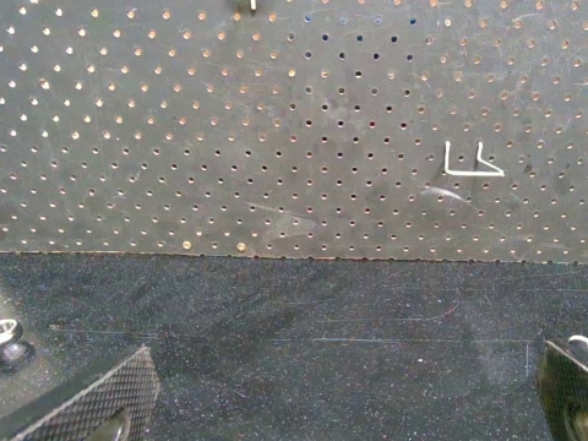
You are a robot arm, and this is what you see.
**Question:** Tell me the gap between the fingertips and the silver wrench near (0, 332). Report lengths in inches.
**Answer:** 12.9 in

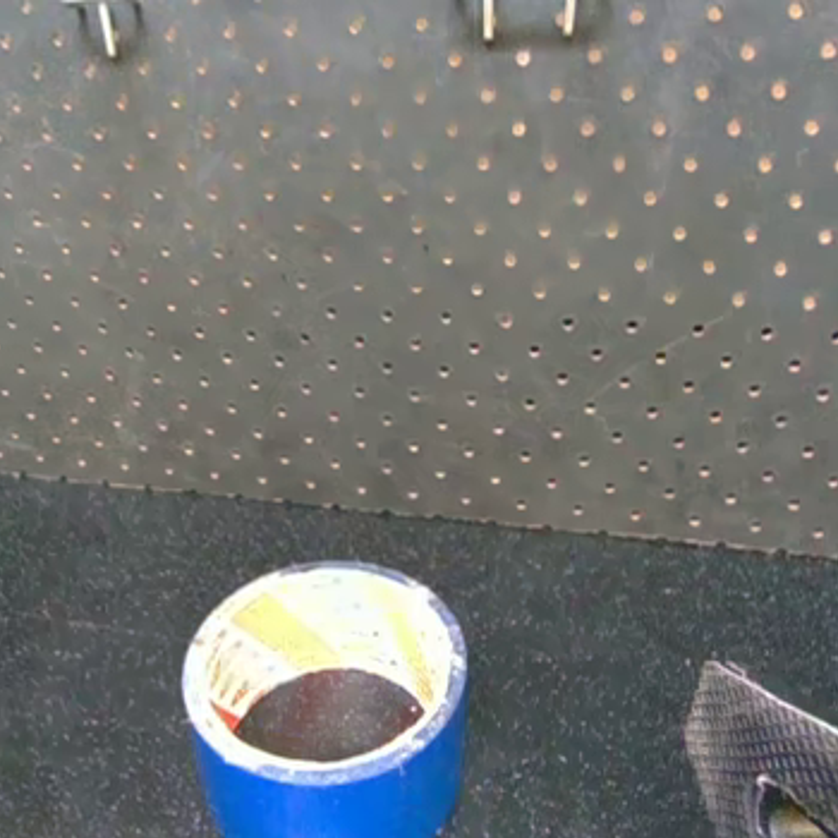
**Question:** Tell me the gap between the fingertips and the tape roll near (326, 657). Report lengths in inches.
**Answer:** 8.3 in

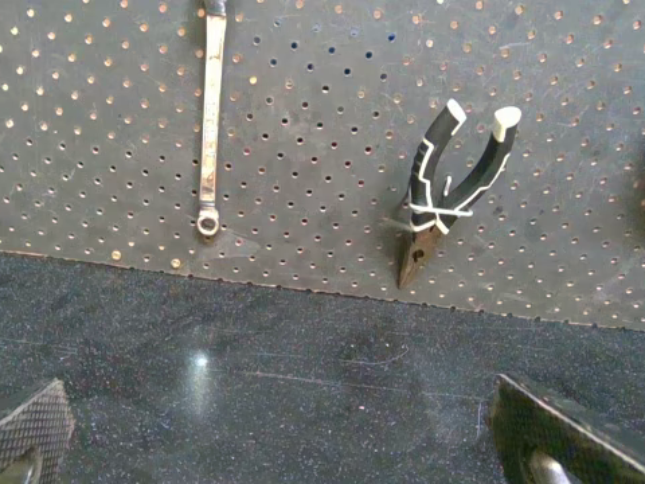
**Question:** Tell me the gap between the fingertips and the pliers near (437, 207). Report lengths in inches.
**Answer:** 10.2 in

